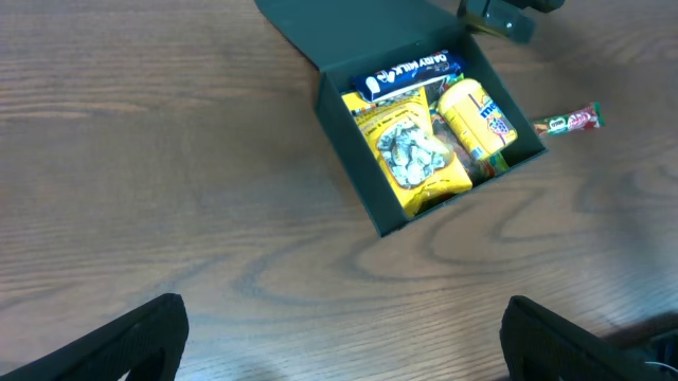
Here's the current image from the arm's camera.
farther from viewpoint the container at pixel (341, 143) vs the candy at pixel (568, 121):
The candy.
range to the spot at pixel (630, 316):
17 in.
farther of the spot at pixel (114, 347) and the spot at pixel (449, 216):
The spot at pixel (449, 216).
depth gap the spot at pixel (452, 277) vs the spot at pixel (135, 336):
13 in.
distance between the candy at pixel (568, 121) and the container at pixel (341, 143):
13 in.
farthest of the spot at pixel (261, 341) and the spot at pixel (434, 61):
The spot at pixel (434, 61).
